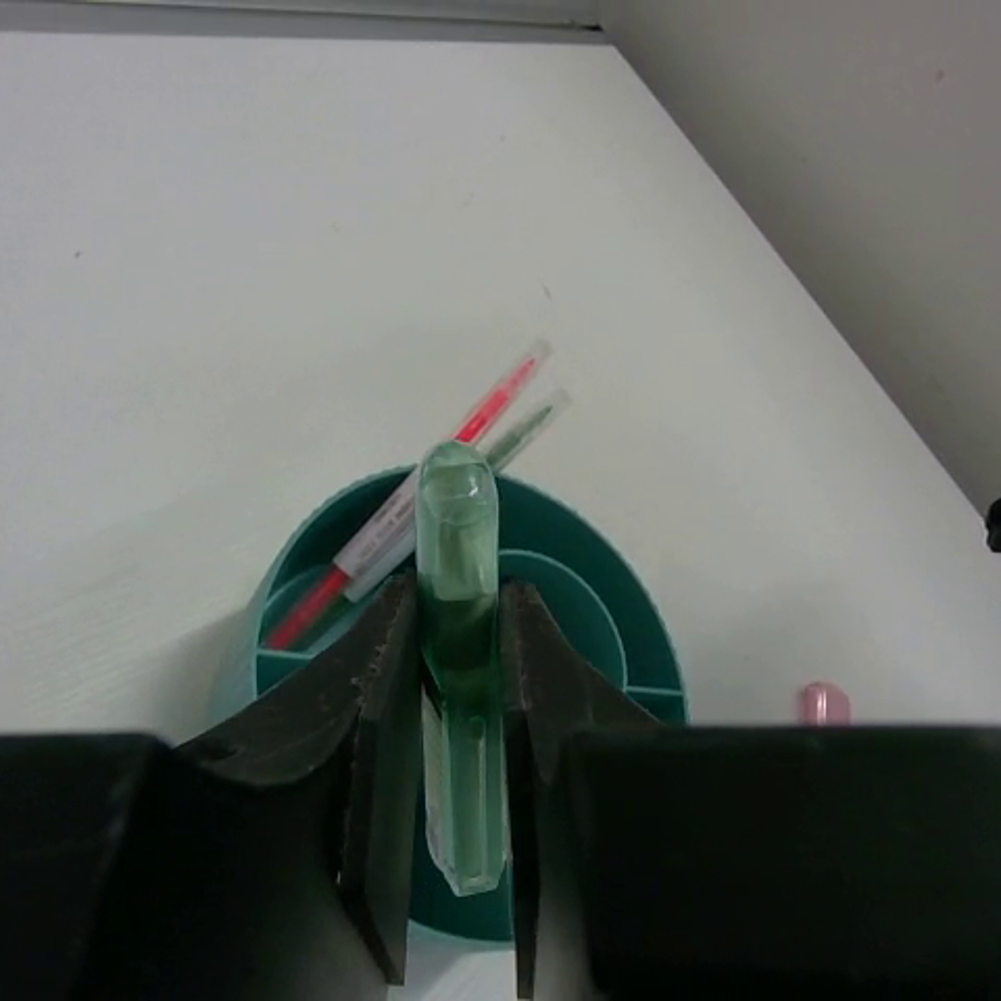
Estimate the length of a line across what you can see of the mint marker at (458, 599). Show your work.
Physical size: about 8.1 cm
Edges: (454, 440), (468, 895)
Apparent size = sqrt((468 - 454)^2 + (895 - 440)^2) = 455 px
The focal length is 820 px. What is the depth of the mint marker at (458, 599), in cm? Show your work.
Depth = focal length * physical size / apparent size = 820 * 8.1 / 455 = 14.6 cm
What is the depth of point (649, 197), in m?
0.617
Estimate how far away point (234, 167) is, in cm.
42.9
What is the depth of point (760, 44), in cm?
70.1
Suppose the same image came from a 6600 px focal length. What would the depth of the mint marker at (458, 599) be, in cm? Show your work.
Depth = focal length * physical size / apparent size = 6600 * 8.1 / 455 = 117.5 cm
